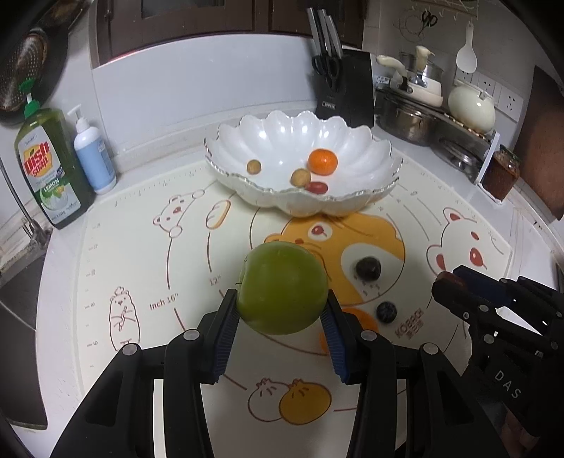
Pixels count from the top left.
Width-wise, the green apple comes in at 4.1 centimetres.
